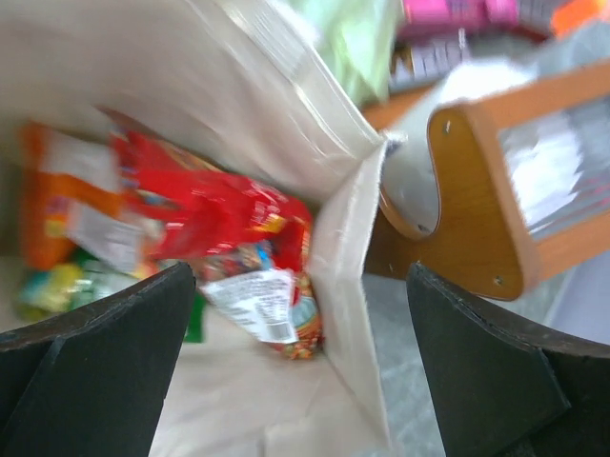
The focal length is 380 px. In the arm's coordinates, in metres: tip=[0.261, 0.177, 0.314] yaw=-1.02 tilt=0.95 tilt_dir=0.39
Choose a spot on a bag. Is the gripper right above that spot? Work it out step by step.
Bag: at (219, 75)
Going straight down, the gripper lands at: (266, 260)
Offset right in the picture ≈ -0.037 m
Offset up in the picture ≈ 0.129 m
Picture right, in the arm's axes = (cos(yaw), sin(yaw)) = (cos(-1.02), sin(-1.02)) = (0.523, -0.852)
Picture up, in the arm's axes = (-sin(yaw), cos(yaw)) = (0.852, 0.523)
Move = offset right · picture right + offset up · picture up = -0.037 · (0.523, -0.852) + 0.129 · (0.852, 0.523) = (0.091, 0.099) m
Goal = tip + move = (0.261, 0.177) + (0.091, 0.099) = (0.352, 0.276) m
Distance to move = √(0.091² + 0.099²) = 0.134 m
Lined up (within 0.02 m)? 0.134 ≥ 0.02, so no
